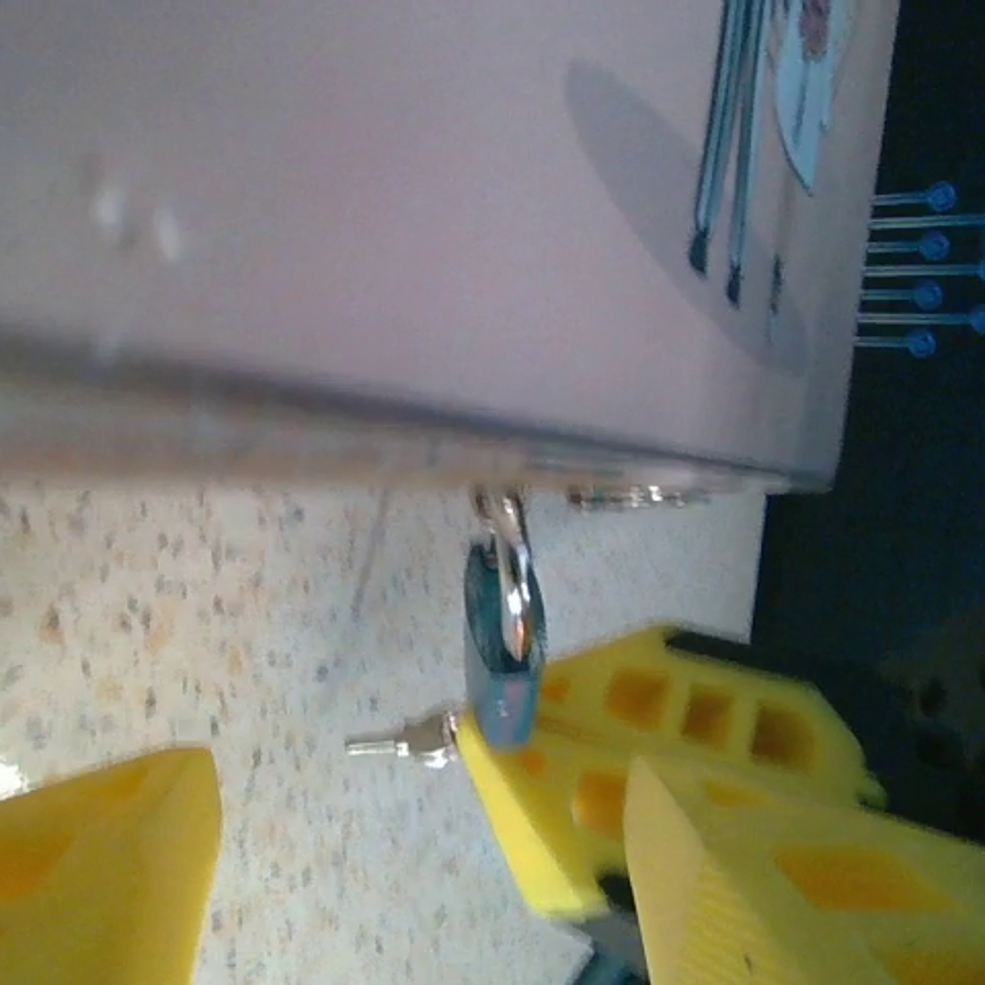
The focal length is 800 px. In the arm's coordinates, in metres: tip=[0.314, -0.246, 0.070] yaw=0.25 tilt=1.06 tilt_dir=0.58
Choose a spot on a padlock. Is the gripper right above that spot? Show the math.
Padlock: at (493, 637)
Where the gripper would land: (96, 675)
Gap right in the image ≈ 0.027 m
Gap up in the image ≈ 0.009 m
Image right, in the arm's axes = (cos(yaw), sin(yaw)) = (cos(0.25), sin(0.25)) = (0.969, 0.247)
Image up, in the arm's axes = (-sin(yaw), cos(yaw)) = (-0.247, 0.969)
Move = gap right × image right + gap up × image up = 0.027 × (0.969, 0.247) + 0.009 × (-0.247, 0.969) = (0.024, 0.015) m
New position = tip + move = (0.314, -0.246) + (0.024, 0.015) = (0.338, -0.231) m
Length of the move = √(0.024² + 0.015²) = 0.028 m
Lined up (within 0.02 m)? 0.028 ≥ 0.02, so no
